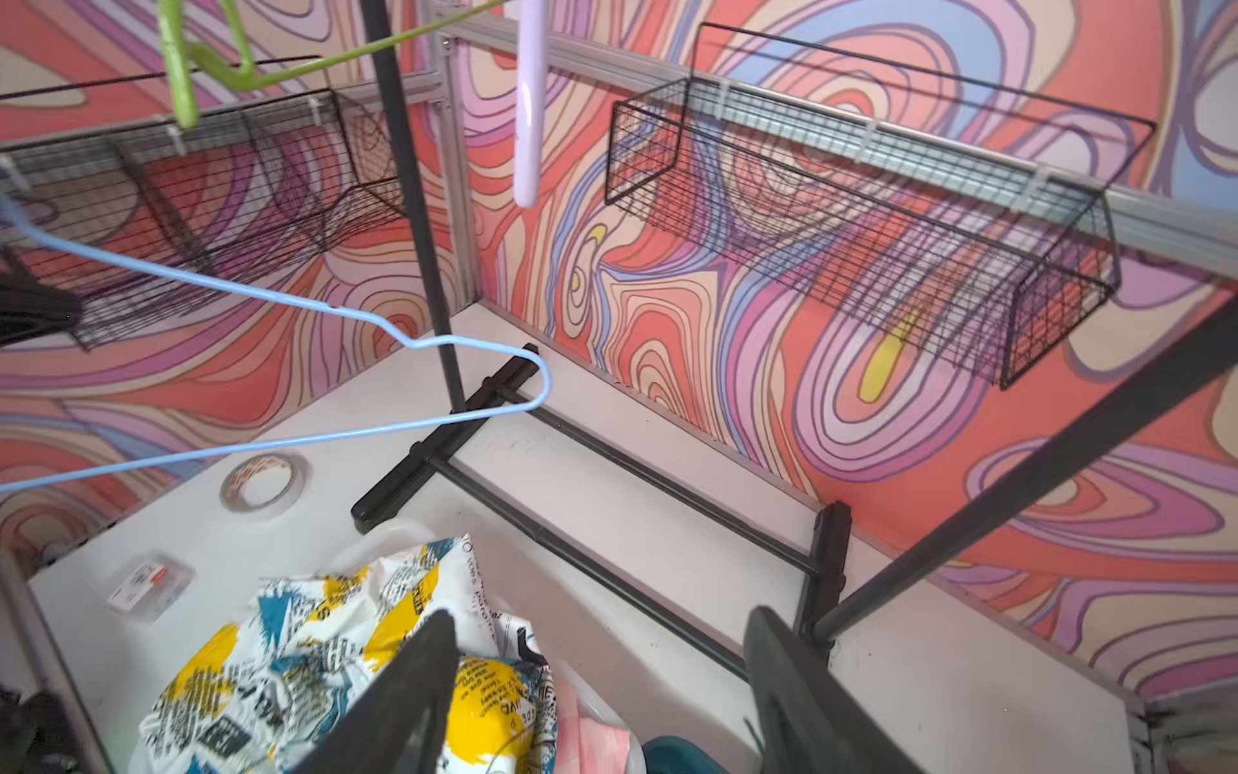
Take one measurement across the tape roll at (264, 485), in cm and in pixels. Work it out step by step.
Actual size ≈ 10.2 cm
Edges: (231, 471), (297, 497)
Apparent size = √((297 - 231)² + (497 - 471)²) = 71 px
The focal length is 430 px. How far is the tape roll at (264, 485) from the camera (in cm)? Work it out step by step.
Distance from the camera = focal length · actual size / apparent size = 430 · 10.2 / 71 = 61.8 cm
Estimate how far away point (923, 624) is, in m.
0.556
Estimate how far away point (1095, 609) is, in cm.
51.8
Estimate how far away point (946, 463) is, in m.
0.545
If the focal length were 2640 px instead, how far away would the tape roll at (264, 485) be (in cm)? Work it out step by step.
Distance from the camera = focal length · actual size / apparent size = 2640 · 10.2 / 71 = 379.3 cm
